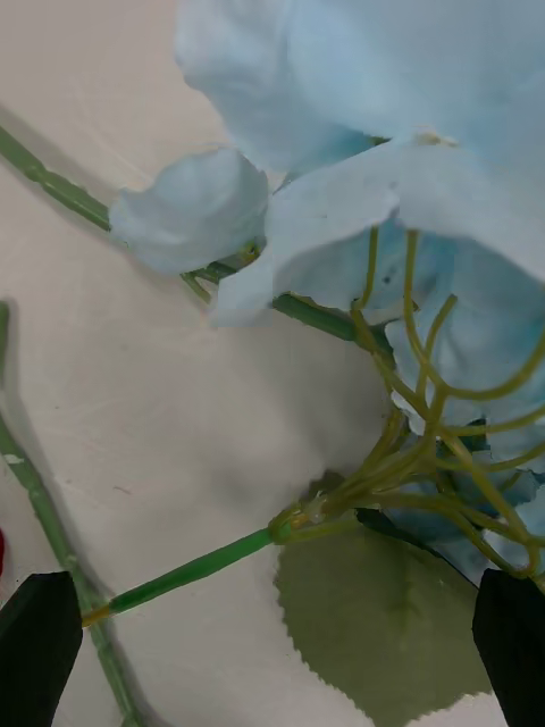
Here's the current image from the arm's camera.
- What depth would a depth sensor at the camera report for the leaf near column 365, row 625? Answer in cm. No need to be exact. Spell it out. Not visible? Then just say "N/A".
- Fifteen centimetres
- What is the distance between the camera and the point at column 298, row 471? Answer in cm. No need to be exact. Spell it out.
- Fourteen centimetres
